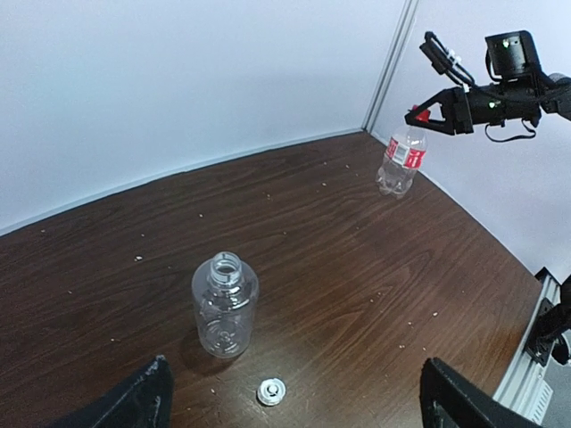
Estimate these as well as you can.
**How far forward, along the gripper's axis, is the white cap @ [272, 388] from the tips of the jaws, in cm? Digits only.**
14.9

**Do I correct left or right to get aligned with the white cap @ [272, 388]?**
left

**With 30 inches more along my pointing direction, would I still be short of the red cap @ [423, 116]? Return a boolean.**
False

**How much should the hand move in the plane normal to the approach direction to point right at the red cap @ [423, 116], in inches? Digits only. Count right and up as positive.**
(7.5, 2.6)

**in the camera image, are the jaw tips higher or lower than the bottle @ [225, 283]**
Lower

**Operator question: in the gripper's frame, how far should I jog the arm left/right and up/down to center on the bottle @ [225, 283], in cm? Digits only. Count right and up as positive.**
(-6.4, -6.9)

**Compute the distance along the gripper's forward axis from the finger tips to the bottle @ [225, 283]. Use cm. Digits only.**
15.1

